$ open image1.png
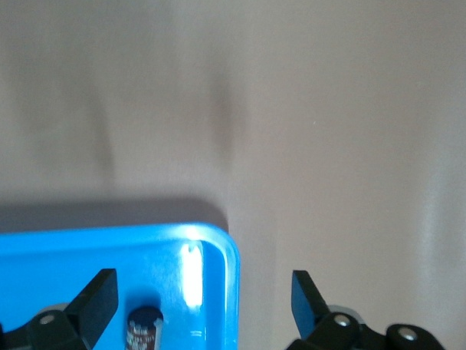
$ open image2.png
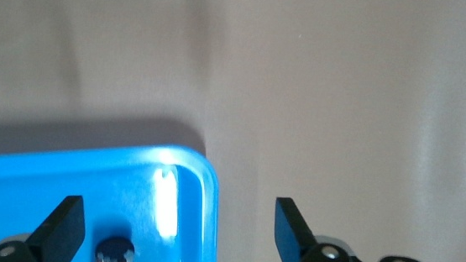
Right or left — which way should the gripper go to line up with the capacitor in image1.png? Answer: Left.
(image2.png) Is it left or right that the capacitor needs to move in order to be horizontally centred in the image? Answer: Right.
